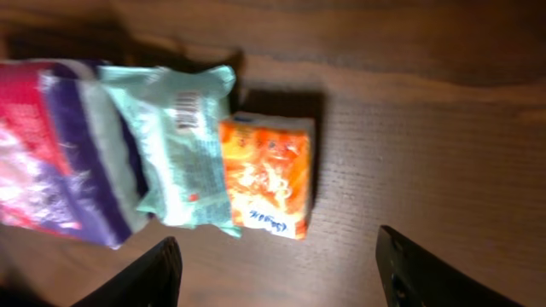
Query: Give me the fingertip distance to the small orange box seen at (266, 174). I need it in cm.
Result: Something like 6.1 cm.
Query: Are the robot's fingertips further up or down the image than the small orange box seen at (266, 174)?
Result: In the image, the robot's fingertips appear further down.
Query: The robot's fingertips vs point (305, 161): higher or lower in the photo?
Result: The robot's fingertips are lower in the photo.
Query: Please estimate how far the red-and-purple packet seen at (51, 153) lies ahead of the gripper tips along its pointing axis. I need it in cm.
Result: 7.7 cm from the fingertips.
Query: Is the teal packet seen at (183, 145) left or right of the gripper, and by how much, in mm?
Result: It's 52 mm left.
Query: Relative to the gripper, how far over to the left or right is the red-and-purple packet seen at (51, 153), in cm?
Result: That's 13.2 cm left.
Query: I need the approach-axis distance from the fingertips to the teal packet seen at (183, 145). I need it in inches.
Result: Around 3.1 in to go.
